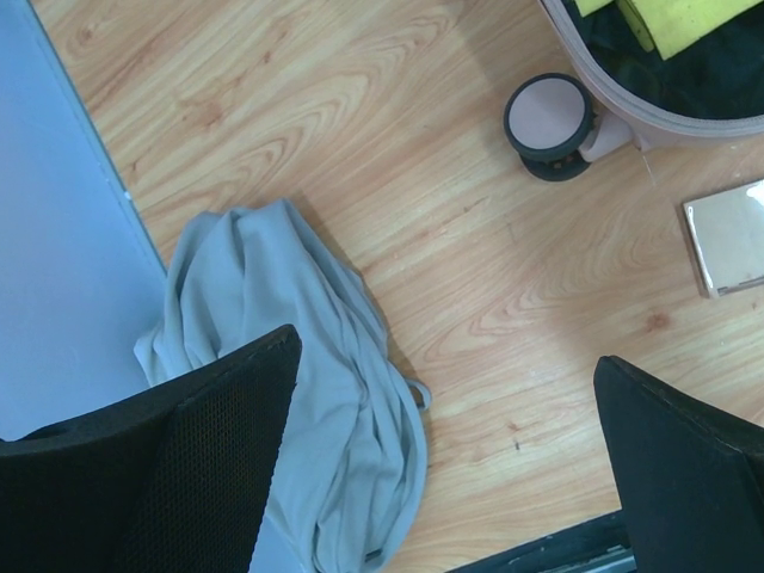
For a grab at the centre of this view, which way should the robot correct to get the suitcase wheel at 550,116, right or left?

right

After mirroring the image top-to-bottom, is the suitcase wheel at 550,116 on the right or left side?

right

